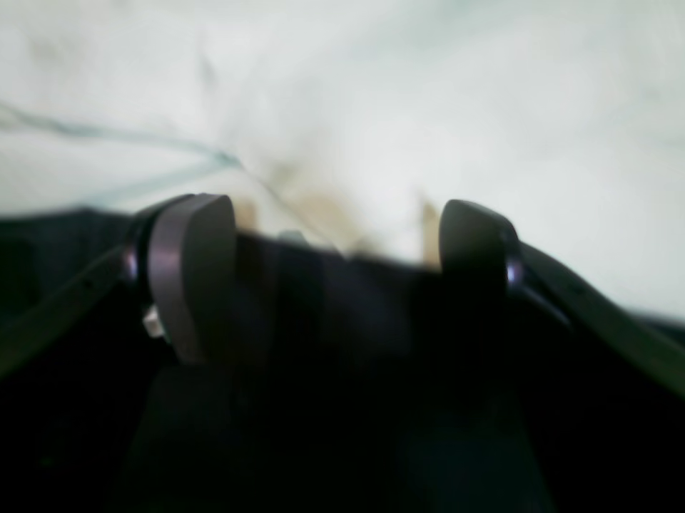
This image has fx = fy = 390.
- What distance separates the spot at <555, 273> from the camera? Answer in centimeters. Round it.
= 8
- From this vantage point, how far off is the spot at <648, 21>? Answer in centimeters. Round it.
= 12
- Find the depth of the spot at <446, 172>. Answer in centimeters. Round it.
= 14
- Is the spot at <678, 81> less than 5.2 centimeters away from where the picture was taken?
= No.
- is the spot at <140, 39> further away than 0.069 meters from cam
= Yes.
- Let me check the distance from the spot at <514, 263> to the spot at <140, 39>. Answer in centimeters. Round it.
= 18
